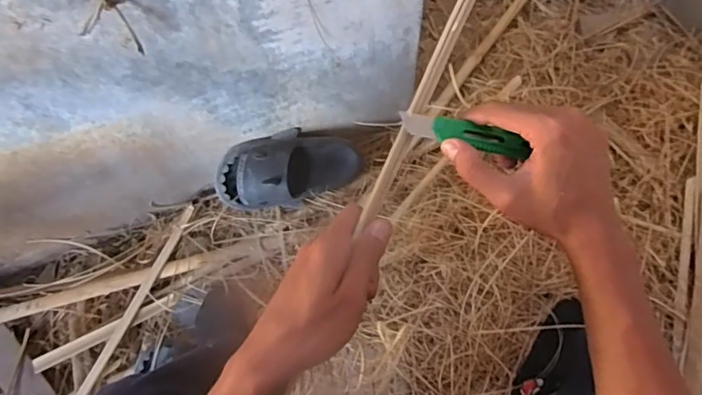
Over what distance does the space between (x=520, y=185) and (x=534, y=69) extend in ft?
2.792

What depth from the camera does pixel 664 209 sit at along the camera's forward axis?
0.938 meters

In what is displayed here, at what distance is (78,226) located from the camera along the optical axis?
99.3cm

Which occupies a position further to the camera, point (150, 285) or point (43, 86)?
point (150, 285)

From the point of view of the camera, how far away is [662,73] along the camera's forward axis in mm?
1068

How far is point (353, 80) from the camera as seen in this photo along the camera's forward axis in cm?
93.3

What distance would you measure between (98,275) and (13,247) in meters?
0.156

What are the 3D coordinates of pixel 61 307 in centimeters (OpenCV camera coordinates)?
(-55.4, 21.0, 99.6)

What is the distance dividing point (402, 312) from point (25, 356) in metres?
0.697

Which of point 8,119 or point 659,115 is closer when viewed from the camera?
point 8,119

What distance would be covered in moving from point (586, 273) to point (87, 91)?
2.188ft

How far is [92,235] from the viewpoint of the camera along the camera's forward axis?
102.9 centimetres

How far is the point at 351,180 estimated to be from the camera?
1056 millimetres

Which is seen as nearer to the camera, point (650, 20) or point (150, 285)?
point (150, 285)

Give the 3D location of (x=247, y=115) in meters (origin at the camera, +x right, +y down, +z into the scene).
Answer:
(-0.181, -0.143, 0.906)

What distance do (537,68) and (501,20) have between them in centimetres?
15.5

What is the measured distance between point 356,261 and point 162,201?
0.754 meters

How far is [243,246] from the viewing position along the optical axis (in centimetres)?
102.4

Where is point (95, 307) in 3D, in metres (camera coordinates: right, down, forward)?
(-0.494, 0.211, 1.005)

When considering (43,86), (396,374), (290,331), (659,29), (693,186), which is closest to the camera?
(290,331)

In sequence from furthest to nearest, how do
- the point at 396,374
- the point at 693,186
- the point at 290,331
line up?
the point at 693,186 > the point at 396,374 > the point at 290,331

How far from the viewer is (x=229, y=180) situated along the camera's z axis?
3.121ft

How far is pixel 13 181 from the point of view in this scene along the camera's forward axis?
2.727 ft
